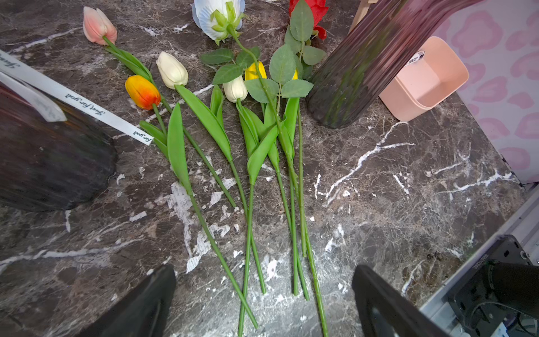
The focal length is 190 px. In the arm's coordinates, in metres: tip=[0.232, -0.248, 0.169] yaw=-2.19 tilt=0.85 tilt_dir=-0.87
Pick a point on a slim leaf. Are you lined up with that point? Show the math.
Slim leaf: pixel (217, 56)
Where the gripper would land if it went straight down: (230, 254)
Offset right in the picture ≈ -0.037 m
Offset up in the picture ≈ 0.267 m
Picture right, in the arm's axes = (cos(yaw), sin(yaw)) = (cos(-2.19), sin(-2.19)) = (-0.580, -0.814)
Picture up, in the arm's axes = (-sin(yaw), cos(yaw)) = (0.814, -0.580)
Move = offset right · picture right + offset up · picture up = -0.037 · (-0.580, -0.814) + 0.267 · (0.814, -0.580) = (0.239, -0.125) m
Goal = tip + move = (0.232, -0.248) + (0.239, -0.125) = (0.471, -0.373) m
Distance to move = √(0.239² + (-0.125)²) = 0.270 m
Lined up (within 0.02 m)? 0.270 ≥ 0.02, so no
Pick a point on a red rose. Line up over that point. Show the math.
Red rose: pixel (317, 13)
Where the gripper would land if it went straight down: (230, 254)
Offset right in the picture ≈ 0.126 m
Offset up in the picture ≈ 0.371 m
Picture right, in the arm's axes = (cos(yaw), sin(yaw)) = (cos(-2.19), sin(-2.19)) = (-0.580, -0.814)
Picture up, in the arm's axes = (-sin(yaw), cos(yaw)) = (0.814, -0.580)
Move = offset right · picture right + offset up · picture up = 0.126 · (-0.580, -0.814) + 0.371 · (0.814, -0.580) = (0.229, -0.318) m
Goal = tip + move = (0.232, -0.248) + (0.229, -0.318) = (0.461, -0.566) m
Distance to move = √(0.229² + (-0.318)²) = 0.392 m
Lined up already (within 0.02 m)? 0.392 ≥ 0.02, so no
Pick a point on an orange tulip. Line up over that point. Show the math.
Orange tulip: pixel (143, 91)
Where the gripper would land if it went straight down: (230, 254)
Offset right in the picture ≈ -0.124 m
Offset up in the picture ≈ 0.184 m
Picture right, in the arm's axes = (cos(yaw), sin(yaw)) = (cos(-2.19), sin(-2.19)) = (-0.580, -0.814)
Picture up, in the arm's axes = (-sin(yaw), cos(yaw)) = (0.814, -0.580)
Move = offset right · picture right + offset up · picture up = -0.124 · (-0.580, -0.814) + 0.184 · (0.814, -0.580) = (0.222, -0.006) m
Goal = tip + move = (0.232, -0.248) + (0.222, -0.006) = (0.454, -0.254) m
Distance to move = √(0.222² + (-0.006)²) = 0.222 m
Lined up already (within 0.02 m)? 0.222 ≥ 0.02, so no
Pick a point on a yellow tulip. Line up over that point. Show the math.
Yellow tulip: pixel (251, 75)
Where the gripper would land if it went straight down: (230, 254)
Offset right in the picture ≈ 0.015 m
Offset up in the picture ≈ 0.236 m
Picture right, in the arm's axes = (cos(yaw), sin(yaw)) = (cos(-2.19), sin(-2.19)) = (-0.580, -0.814)
Picture up, in the arm's axes = (-sin(yaw), cos(yaw)) = (0.814, -0.580)
Move = offset right · picture right + offset up · picture up = 0.015 · (-0.580, -0.814) + 0.236 · (0.814, -0.580) = (0.183, -0.149) m
Goal = tip + move = (0.232, -0.248) + (0.183, -0.149) = (0.415, -0.397) m
Distance to move = √(0.183² + (-0.149)²) = 0.236 m
Lined up already (within 0.02 m)? 0.236 ≥ 0.02, so no
